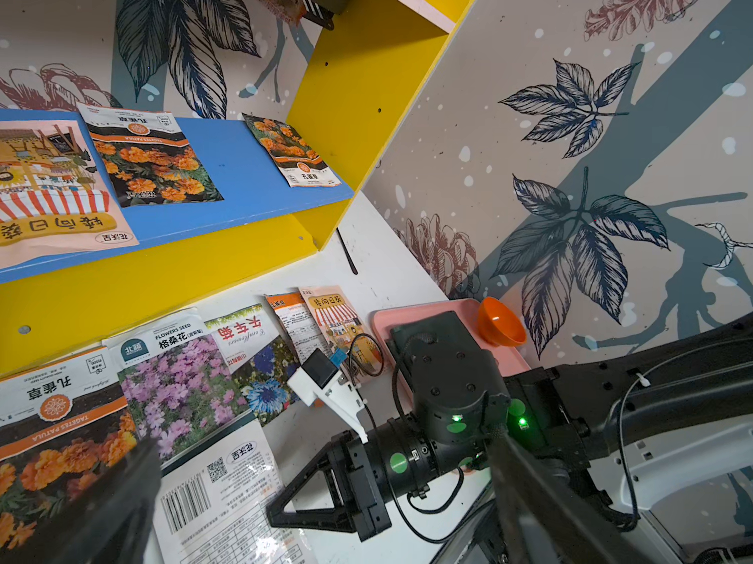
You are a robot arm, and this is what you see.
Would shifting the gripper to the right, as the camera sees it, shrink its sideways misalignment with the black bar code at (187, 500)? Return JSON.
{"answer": "no"}

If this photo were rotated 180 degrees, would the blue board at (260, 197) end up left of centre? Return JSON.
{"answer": "no"}

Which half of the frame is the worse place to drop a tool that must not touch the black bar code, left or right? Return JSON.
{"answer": "left"}

